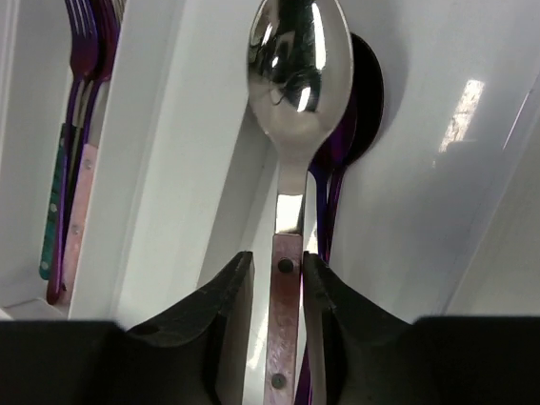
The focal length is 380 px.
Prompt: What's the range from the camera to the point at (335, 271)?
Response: Maybe 17.8 cm.

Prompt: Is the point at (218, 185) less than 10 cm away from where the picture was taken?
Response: No.

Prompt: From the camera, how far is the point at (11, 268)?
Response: Close to 26.4 cm.

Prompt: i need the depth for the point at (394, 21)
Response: It's roughly 15.8 cm from the lens.

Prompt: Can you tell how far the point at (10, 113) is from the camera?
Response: Somewhere near 23.0 cm.

